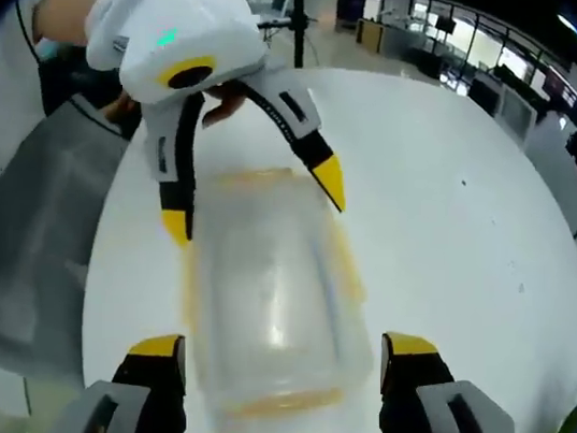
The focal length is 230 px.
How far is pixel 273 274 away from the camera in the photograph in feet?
0.716

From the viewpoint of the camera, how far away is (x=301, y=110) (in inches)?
5.38

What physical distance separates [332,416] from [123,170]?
0.445m

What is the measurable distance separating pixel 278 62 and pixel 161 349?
17.2 cm

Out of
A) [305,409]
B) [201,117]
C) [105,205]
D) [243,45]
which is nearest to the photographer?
[243,45]

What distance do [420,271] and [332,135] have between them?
24.7 cm

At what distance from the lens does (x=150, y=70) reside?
0.070 metres

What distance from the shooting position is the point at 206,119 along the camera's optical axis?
176mm

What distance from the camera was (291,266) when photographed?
0.733ft

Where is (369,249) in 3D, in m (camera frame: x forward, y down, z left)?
(0.237, 0.036, -0.089)

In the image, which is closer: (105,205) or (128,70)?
(128,70)

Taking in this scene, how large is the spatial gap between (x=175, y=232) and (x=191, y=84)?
12.3 centimetres

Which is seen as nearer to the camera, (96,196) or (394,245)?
(394,245)

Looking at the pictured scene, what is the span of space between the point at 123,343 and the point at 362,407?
246 mm

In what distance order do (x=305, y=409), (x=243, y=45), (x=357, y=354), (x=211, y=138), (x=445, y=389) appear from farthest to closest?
(x=211, y=138) > (x=357, y=354) > (x=305, y=409) > (x=243, y=45) > (x=445, y=389)

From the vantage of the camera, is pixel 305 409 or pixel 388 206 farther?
pixel 388 206

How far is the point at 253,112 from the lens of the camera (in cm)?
39.5

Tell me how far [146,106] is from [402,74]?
4.093 m

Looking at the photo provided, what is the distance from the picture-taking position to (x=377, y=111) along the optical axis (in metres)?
0.426

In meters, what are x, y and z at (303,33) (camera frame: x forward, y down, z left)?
(0.645, -0.685, -0.062)

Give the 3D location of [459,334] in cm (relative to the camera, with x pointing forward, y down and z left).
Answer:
(17.6, 12.9, -19.5)

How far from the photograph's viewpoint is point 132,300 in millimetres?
191

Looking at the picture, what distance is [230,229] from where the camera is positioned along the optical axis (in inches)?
9.70
